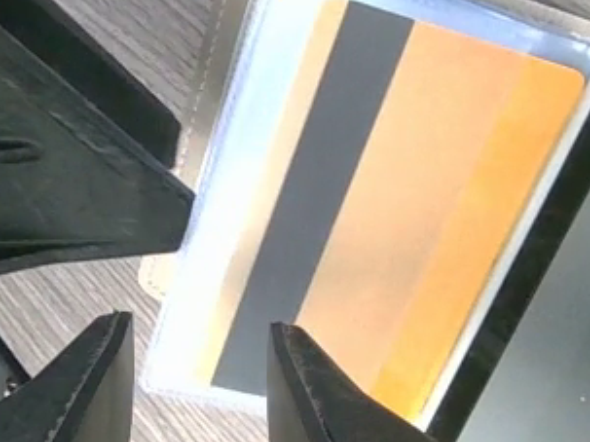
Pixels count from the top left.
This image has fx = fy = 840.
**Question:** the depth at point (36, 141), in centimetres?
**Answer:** The depth is 14.8cm.

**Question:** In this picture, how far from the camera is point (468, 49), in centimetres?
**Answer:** Roughly 17.4cm from the viewpoint.

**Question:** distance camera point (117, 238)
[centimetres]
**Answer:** 16.3cm.

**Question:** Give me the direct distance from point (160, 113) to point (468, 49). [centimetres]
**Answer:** They're about 6.7cm apart.

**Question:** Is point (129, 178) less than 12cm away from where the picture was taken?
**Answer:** no

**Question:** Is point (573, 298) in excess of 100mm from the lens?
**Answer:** yes

